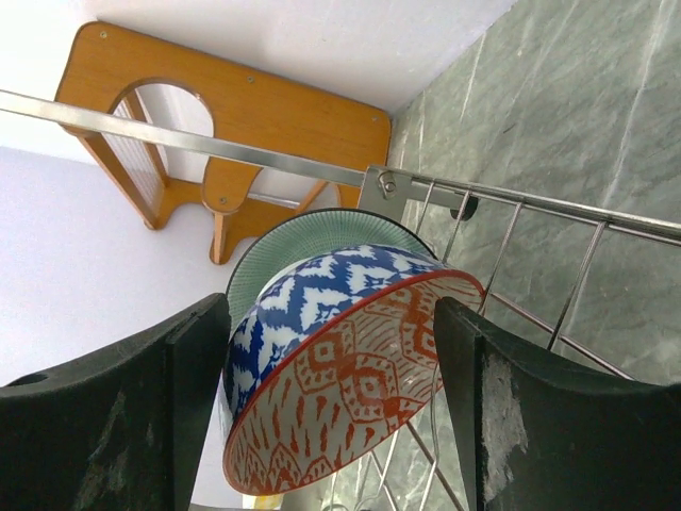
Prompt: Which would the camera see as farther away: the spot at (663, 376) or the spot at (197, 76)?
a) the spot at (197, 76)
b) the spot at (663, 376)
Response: a) the spot at (197, 76)

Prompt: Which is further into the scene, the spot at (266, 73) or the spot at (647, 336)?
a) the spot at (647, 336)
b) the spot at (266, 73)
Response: b) the spot at (266, 73)

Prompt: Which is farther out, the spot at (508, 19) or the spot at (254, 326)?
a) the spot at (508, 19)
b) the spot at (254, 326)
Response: a) the spot at (508, 19)

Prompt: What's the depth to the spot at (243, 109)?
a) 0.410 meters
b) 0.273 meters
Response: a) 0.410 meters

